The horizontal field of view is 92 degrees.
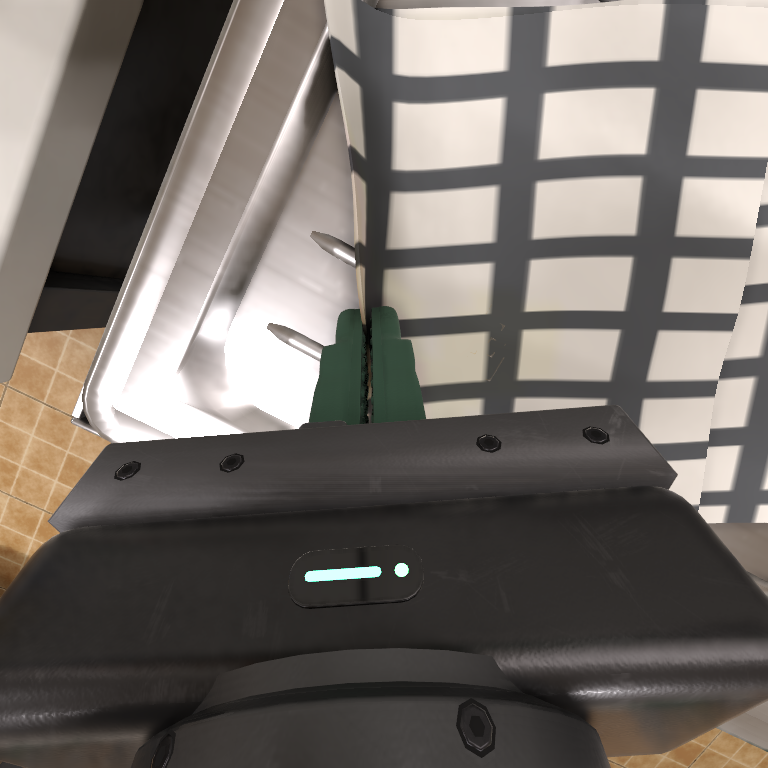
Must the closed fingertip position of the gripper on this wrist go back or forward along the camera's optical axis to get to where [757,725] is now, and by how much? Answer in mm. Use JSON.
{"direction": "forward", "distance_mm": 47}

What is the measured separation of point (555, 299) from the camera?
0.164m

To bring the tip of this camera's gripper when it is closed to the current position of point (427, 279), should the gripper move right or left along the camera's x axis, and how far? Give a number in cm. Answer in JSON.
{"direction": "right", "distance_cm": 2.5}

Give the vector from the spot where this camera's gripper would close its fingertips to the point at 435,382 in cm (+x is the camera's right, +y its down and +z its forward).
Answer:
(3.0, 2.4, 0.8)

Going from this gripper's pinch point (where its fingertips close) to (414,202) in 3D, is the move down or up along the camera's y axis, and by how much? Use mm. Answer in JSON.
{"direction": "up", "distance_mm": 52}

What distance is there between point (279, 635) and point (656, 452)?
0.069 meters

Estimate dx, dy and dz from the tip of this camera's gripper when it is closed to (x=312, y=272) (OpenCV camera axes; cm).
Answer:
(-2.5, -2.5, 0.3)

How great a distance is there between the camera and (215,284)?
0.159 m

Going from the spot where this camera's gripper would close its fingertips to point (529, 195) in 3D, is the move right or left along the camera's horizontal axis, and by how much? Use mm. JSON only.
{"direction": "right", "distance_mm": 68}

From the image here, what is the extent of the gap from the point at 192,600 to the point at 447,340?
13.7cm

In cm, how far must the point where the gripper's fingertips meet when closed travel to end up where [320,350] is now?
2.5

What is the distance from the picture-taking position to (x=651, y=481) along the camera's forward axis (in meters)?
0.064

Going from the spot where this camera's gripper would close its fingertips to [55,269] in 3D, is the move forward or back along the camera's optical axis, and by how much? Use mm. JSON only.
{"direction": "forward", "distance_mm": 109}

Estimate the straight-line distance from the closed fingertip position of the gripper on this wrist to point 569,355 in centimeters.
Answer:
9.2

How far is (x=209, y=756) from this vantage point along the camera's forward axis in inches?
1.37

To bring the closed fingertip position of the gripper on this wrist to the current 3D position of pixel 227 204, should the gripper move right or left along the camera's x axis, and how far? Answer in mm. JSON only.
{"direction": "left", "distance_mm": 58}

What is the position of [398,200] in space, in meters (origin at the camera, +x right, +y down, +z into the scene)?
(0.006, -0.076, 0.154)

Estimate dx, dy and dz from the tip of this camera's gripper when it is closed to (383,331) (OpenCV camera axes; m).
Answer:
(0.006, 0.005, -0.024)

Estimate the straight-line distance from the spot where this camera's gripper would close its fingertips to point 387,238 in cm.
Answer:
3.8

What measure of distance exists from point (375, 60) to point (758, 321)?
19.8 cm
